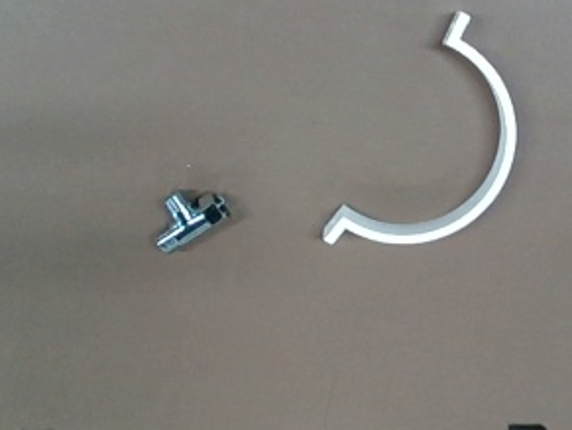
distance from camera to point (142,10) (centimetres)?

55

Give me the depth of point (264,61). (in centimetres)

55

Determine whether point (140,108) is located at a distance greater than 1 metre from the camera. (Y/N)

N.

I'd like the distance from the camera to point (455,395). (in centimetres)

62

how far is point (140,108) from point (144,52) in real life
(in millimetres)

42

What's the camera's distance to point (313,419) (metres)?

0.63

